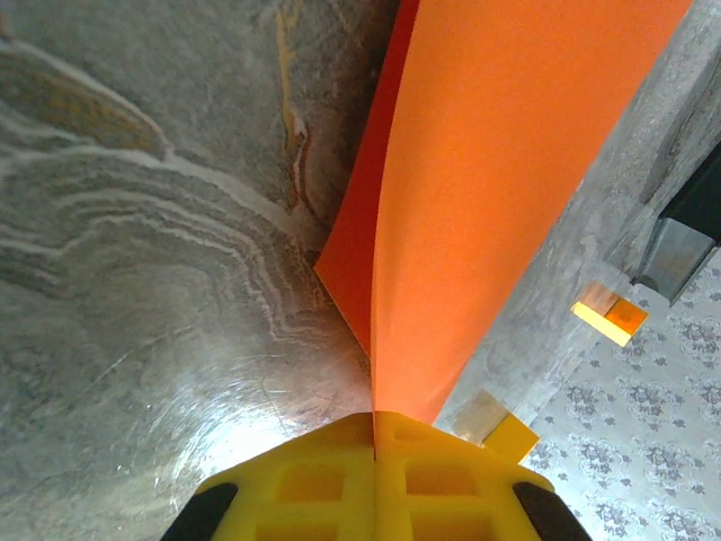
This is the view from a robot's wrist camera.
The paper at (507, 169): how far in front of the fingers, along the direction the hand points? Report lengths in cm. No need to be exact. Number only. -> 3
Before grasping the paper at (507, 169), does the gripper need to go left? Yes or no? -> no
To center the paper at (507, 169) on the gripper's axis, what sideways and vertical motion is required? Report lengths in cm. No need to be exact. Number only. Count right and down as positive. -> [3, -5]
